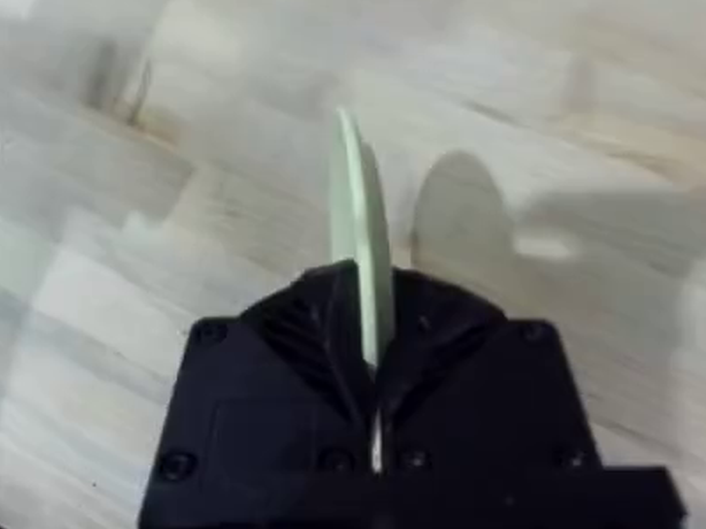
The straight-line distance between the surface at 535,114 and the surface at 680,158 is 3 inches.
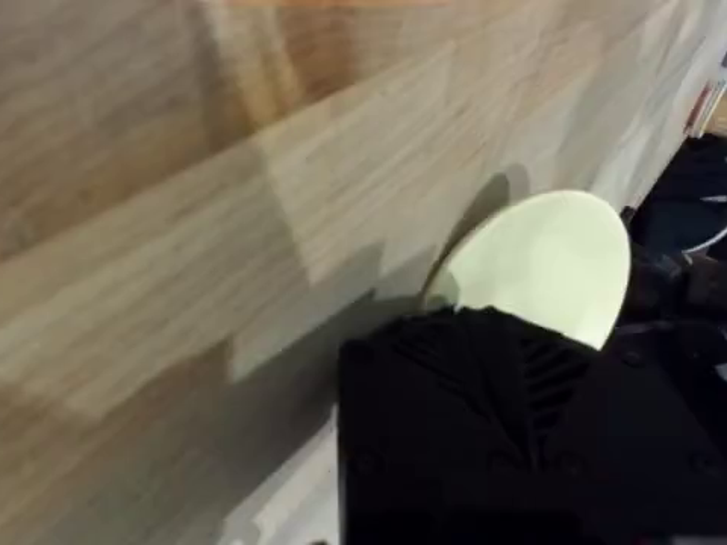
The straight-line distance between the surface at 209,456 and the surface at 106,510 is 1 inch.
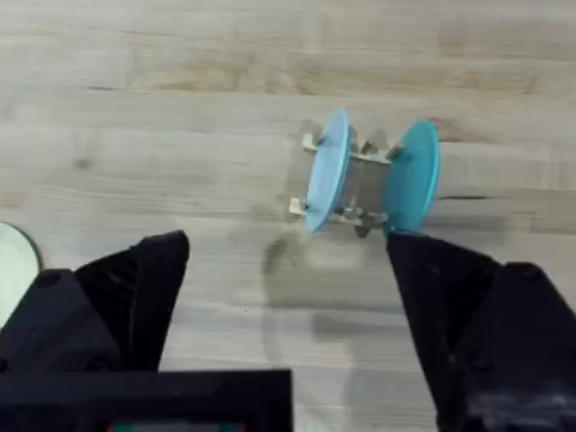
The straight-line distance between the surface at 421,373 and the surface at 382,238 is 6 inches.
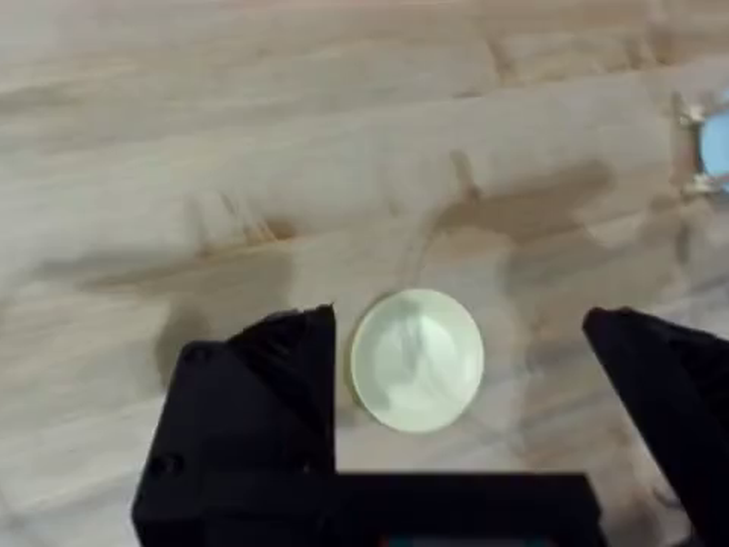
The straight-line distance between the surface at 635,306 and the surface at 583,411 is 4 inches.
